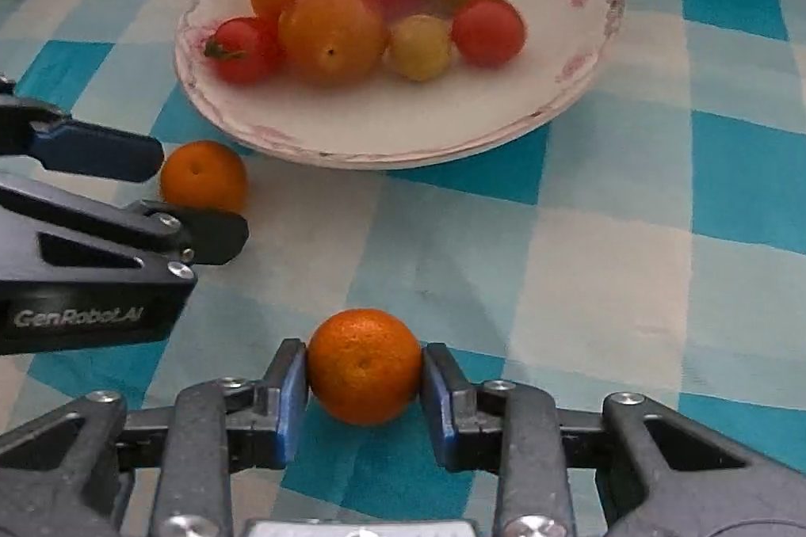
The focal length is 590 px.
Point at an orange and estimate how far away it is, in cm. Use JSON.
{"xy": [364, 357], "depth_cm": 13.3}
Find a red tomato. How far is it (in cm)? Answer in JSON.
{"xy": [487, 28], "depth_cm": 21.3}
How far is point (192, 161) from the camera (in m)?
0.203
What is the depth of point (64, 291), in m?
0.106
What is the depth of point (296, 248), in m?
0.210
